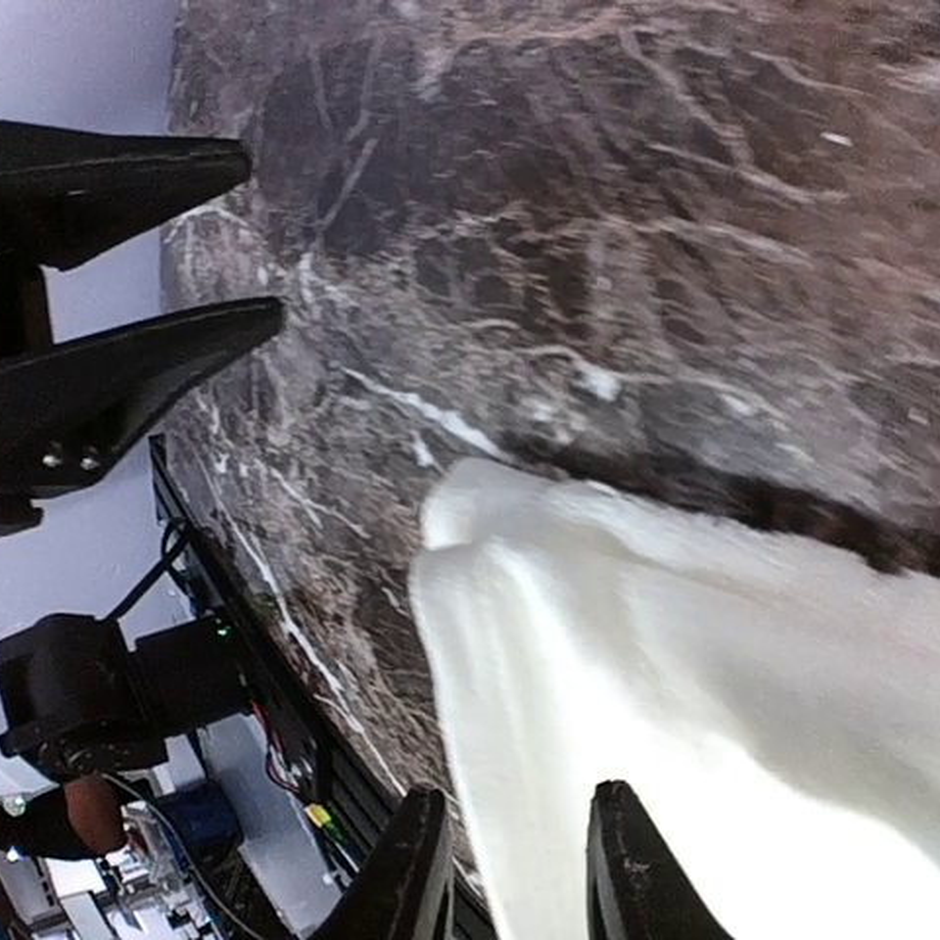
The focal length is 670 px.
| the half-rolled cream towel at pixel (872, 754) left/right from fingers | 2 inches right |
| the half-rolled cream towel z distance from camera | 4 inches |
